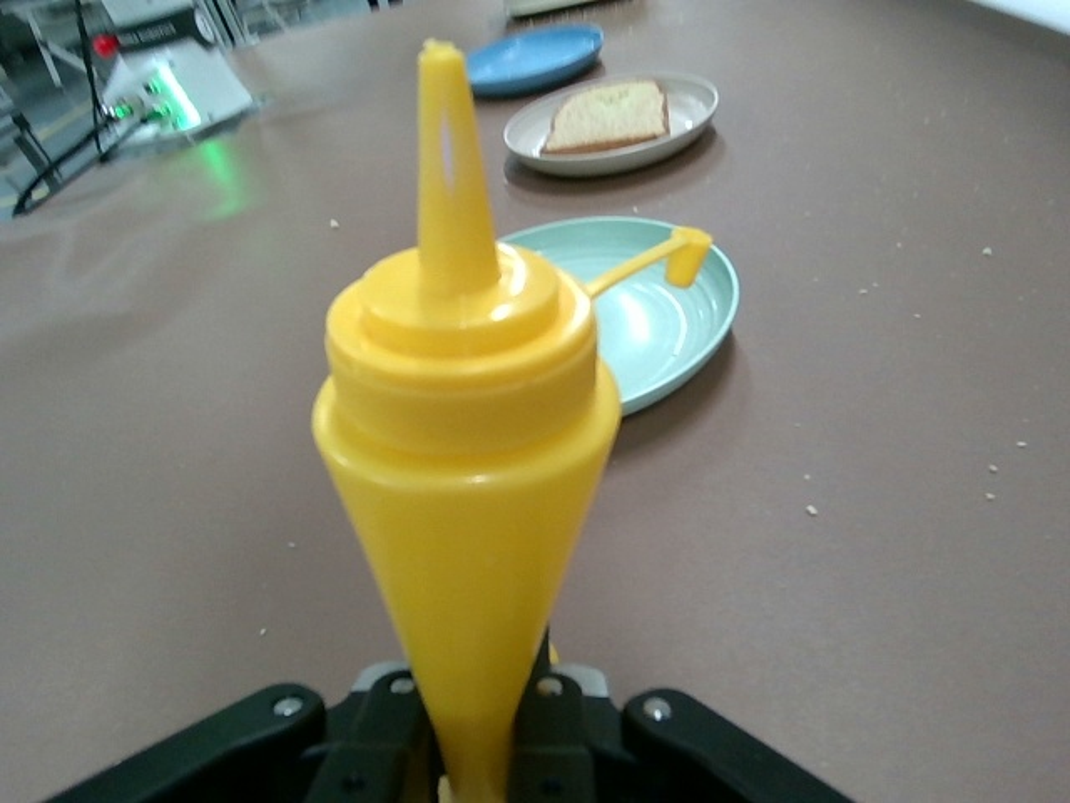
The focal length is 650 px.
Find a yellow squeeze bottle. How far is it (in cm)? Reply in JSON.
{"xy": [465, 417], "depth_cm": 7.9}
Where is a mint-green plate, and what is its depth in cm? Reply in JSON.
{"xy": [662, 330], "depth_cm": 37.2}
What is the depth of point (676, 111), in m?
0.60
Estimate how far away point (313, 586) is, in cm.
29.6
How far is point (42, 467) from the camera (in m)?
0.41
